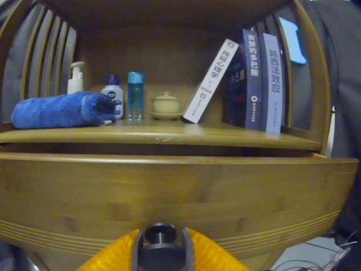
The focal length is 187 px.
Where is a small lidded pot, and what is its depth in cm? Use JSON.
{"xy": [165, 103], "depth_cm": 41.7}
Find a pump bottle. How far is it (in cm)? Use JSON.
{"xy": [75, 77], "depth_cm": 39.8}
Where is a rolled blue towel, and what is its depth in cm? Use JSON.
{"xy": [62, 110], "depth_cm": 24.0}
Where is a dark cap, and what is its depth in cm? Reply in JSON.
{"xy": [113, 80], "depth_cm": 42.9}
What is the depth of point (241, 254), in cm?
16.6
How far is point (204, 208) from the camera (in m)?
0.155
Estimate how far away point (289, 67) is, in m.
0.270
